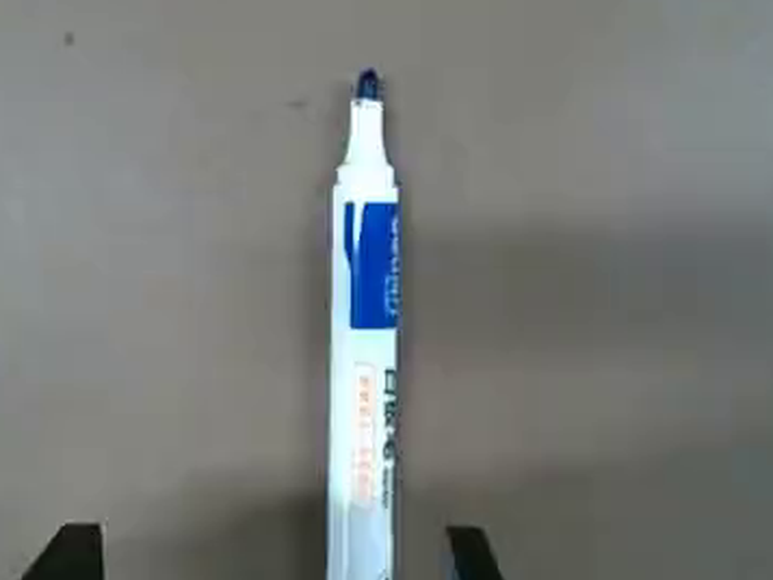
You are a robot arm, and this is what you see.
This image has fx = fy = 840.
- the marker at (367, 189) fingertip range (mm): 80
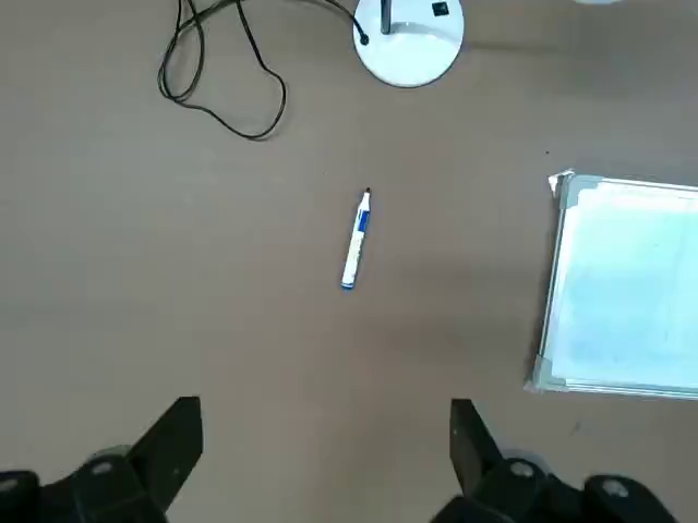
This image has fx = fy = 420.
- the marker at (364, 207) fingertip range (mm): 415
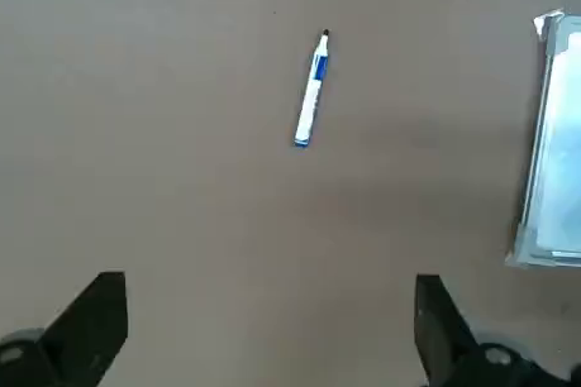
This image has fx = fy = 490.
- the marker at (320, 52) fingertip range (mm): 419
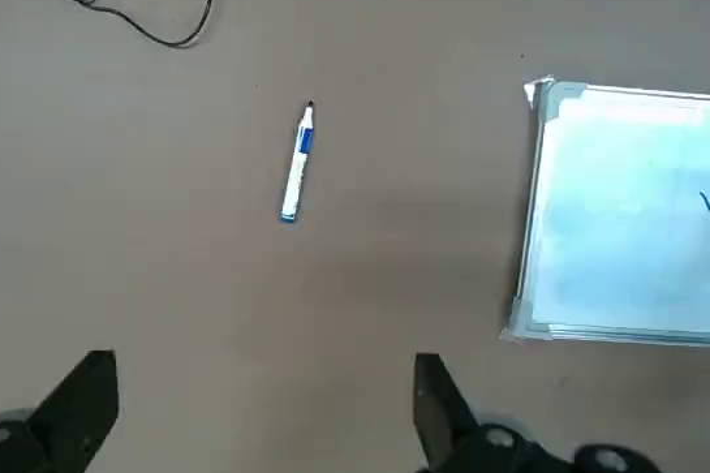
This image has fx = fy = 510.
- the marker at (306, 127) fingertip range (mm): 420
